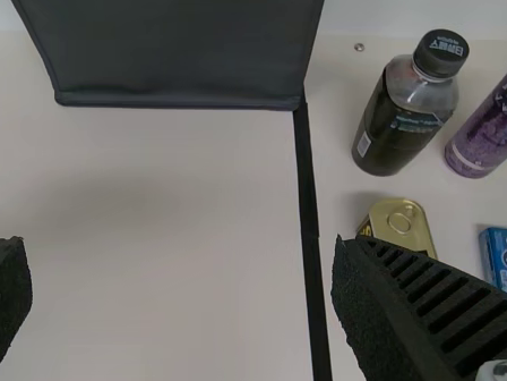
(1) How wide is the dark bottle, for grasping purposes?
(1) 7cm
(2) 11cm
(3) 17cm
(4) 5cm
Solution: 1
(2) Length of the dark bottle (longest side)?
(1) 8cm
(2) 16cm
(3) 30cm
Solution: 2
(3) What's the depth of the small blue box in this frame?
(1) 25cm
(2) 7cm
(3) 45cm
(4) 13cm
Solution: 3
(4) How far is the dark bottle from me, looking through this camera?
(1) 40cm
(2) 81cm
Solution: 1
